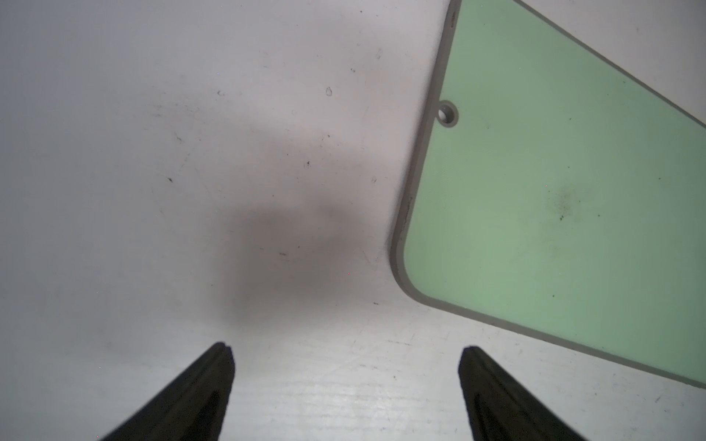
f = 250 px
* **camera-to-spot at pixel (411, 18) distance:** 17.9 cm.
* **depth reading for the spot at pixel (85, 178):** 12.1 cm.
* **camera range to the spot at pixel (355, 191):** 15.5 cm.
